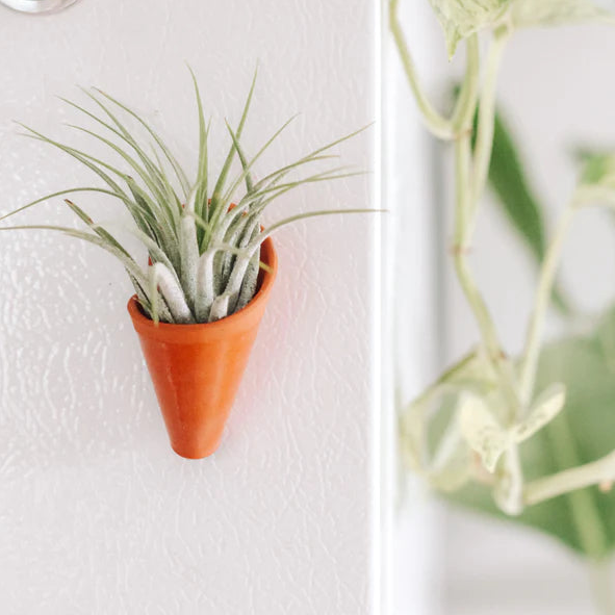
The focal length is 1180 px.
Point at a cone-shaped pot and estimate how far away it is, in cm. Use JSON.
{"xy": [201, 365], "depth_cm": 28.6}
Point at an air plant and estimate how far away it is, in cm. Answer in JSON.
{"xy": [183, 210], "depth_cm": 28.4}
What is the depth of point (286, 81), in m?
0.32
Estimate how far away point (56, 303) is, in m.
0.32
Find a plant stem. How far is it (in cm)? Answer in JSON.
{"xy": [463, 251], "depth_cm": 39.0}
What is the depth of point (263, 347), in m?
0.31
